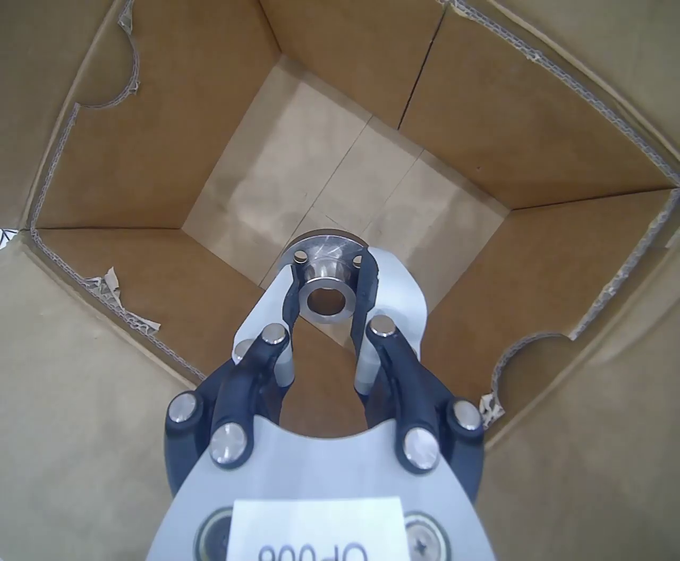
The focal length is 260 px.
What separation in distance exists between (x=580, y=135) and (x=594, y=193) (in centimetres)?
5.2

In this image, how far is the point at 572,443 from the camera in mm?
108

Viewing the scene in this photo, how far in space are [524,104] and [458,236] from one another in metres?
0.147

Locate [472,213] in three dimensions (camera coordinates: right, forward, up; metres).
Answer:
(0.148, 0.255, 0.062)

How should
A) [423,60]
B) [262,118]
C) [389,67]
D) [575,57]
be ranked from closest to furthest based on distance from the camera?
[575,57]
[423,60]
[389,67]
[262,118]

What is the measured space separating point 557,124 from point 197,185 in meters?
0.305

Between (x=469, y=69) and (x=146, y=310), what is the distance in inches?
9.55

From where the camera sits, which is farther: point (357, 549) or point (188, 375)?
point (188, 375)

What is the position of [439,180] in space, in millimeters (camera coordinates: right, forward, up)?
(113, 254, 96)

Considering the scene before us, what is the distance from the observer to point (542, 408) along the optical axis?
0.394 ft

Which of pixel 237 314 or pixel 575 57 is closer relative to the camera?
pixel 575 57

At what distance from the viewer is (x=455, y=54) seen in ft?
0.413

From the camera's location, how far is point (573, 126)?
0.116 meters

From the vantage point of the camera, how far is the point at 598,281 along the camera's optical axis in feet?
0.405

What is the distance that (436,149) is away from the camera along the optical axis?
0.765ft

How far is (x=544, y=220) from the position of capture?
0.192 m

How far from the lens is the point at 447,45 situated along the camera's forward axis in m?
0.123
